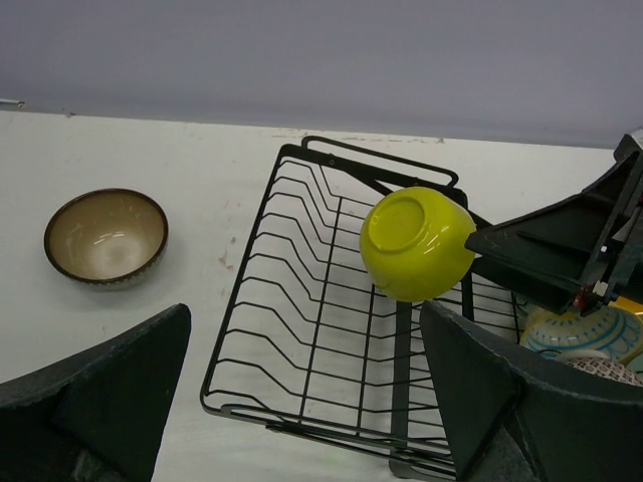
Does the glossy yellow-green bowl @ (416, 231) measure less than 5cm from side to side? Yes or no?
No.
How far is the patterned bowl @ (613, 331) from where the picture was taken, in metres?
It's 0.383m away.
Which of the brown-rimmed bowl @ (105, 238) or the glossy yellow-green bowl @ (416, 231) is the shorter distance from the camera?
The glossy yellow-green bowl, I think.
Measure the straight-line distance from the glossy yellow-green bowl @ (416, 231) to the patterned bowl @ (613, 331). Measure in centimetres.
Straight line: 23.9cm.
